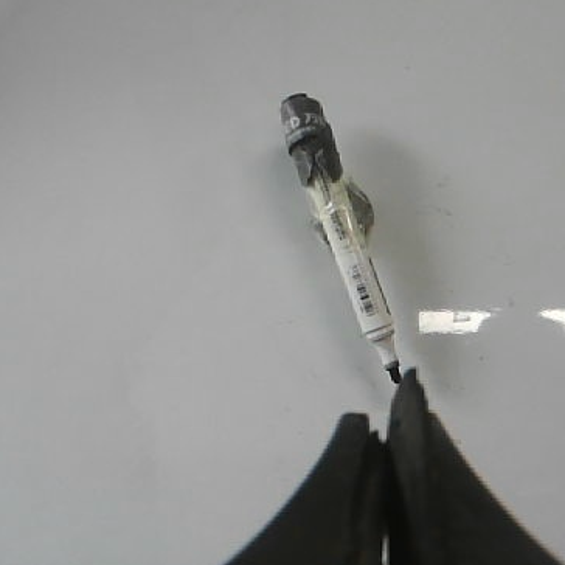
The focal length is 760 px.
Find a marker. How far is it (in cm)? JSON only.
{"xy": [340, 207], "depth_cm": 34.3}
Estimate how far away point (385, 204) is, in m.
0.367
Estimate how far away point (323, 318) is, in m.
0.359
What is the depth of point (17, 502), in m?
0.345
